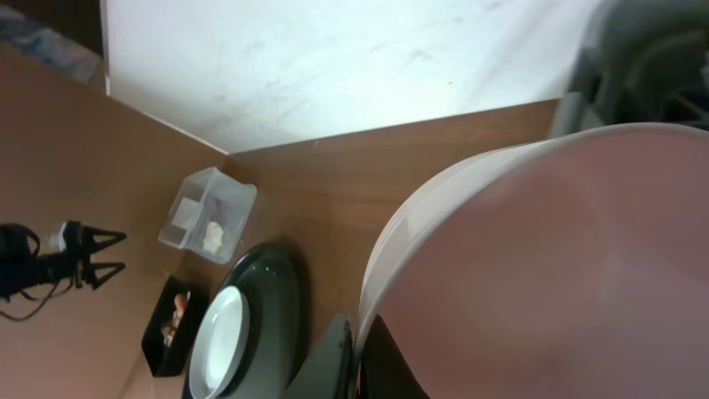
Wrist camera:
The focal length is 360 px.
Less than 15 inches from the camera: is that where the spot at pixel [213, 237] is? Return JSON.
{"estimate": false}

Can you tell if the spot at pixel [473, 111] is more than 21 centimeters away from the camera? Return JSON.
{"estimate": true}

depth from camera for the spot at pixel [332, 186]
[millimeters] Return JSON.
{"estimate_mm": 561}

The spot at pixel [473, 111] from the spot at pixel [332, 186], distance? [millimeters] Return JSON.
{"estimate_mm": 249}

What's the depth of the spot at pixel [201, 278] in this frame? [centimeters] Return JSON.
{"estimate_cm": 88.7}

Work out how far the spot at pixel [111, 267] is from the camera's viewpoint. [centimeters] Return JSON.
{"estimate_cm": 81.3}

